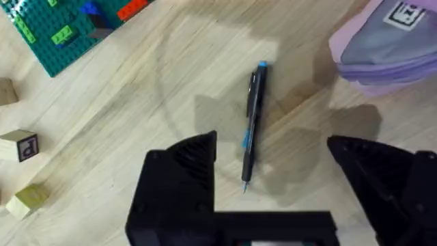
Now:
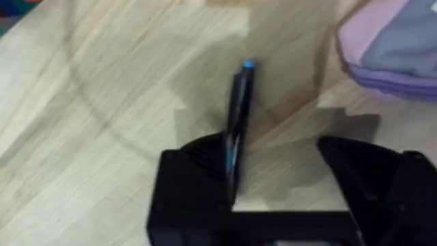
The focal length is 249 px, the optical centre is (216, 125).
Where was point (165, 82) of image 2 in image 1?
[202, 77]
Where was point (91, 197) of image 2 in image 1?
[138, 167]
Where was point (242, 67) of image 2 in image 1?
[258, 66]
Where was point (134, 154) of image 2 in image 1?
[175, 133]
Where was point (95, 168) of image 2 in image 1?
[145, 142]
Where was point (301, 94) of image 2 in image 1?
[304, 89]
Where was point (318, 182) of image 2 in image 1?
[321, 167]
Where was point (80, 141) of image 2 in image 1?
[137, 120]
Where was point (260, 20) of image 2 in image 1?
[272, 33]
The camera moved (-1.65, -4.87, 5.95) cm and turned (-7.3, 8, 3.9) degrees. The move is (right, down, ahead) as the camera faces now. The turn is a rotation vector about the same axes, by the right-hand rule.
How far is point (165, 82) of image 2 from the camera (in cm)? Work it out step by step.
Same point in image 1: (202, 77)
Lens distortion: small
Corrected for the turn = (202, 77) rotated by (7.3, -8, -3.9) degrees = (161, 44)
Disparity in y = 44 - 82 = -38 px
Pixels from centre = 44 - 125 = -81 px
Depth = (focal length × move down - pixels from centre × move ahead) / disparity = (249 × (-4.87) - (-81) × 5.95) / (-38) = (-1212.63 - (-481.95)) / (-38) = -730.68 / (-38) = 19.2 cm
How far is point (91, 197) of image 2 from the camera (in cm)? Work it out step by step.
Same point in image 1: (138, 167)
Lens distortion: small
Corrected for the turn = (138, 167) rotated by (7.3, -8, -3.9) degrees = (101, 143)
Disparity in y = 143 - 197 = -54 px
Pixels from centre = 143 - 125 = 18 px
Depth = (focal length × move down - pixels from centre × move ahead) / disparity = (249 × (-4.87) - 18 × 5.95) / (-54) = (-1212.63 - 107.1) / (-54) = -1319.73 / (-54) = 24.4 cm
